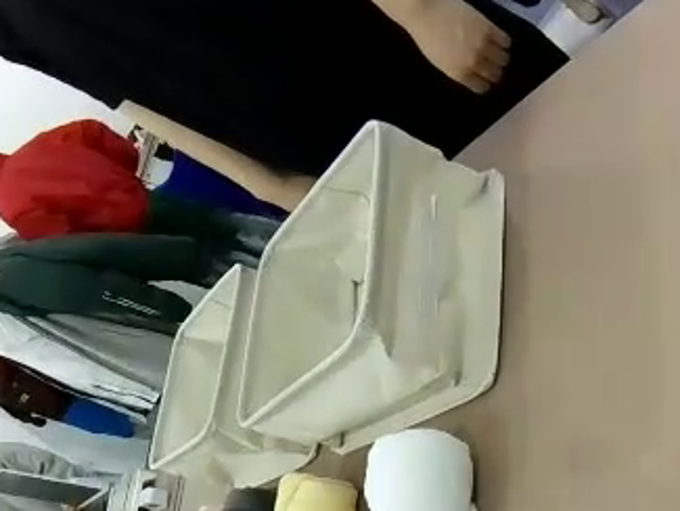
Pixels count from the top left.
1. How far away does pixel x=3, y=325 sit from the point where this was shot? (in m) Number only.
2.20
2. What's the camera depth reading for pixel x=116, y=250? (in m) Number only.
2.22
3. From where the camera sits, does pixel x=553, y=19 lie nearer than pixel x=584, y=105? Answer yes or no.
No.
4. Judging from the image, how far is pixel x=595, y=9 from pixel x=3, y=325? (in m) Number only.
2.04
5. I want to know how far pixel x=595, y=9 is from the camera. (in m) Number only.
2.11
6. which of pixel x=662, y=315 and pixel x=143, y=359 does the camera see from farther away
pixel x=143, y=359
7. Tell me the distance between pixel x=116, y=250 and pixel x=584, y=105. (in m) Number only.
1.84
